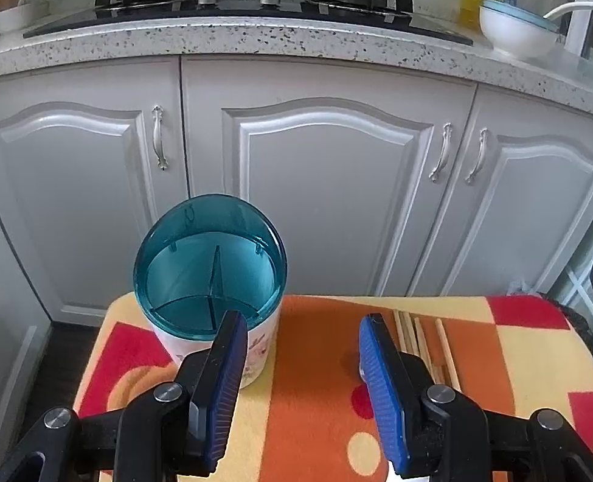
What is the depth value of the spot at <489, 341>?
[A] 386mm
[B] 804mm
[A] 386mm
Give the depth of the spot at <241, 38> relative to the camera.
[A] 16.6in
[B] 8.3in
[A] 16.6in
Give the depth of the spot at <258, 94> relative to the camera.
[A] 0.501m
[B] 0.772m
[A] 0.501m
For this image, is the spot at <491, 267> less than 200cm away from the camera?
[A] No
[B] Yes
[B] Yes
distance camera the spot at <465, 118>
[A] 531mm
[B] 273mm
[A] 531mm
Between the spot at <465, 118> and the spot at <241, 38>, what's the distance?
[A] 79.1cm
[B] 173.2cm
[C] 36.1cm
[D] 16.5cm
[C] 36.1cm
